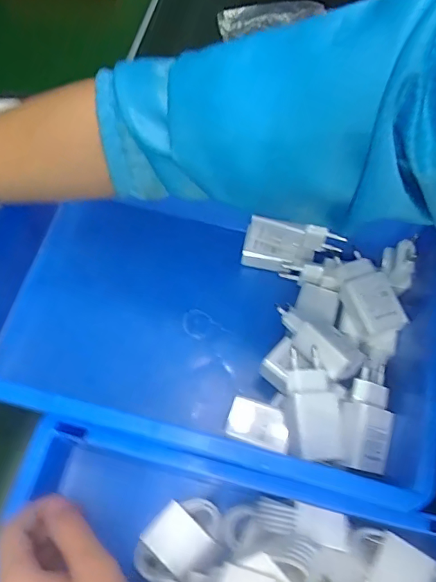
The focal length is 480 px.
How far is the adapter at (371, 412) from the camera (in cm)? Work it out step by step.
Edges: (366, 363), (370, 475)
True span ≈ 8.3 cm
Span in pixels = √((370 − 366)² + (475 − 363)²) = 112 px
Depth = focal length × true span / span in pixels = 480 × 8.3 / 112 = 35.6 cm
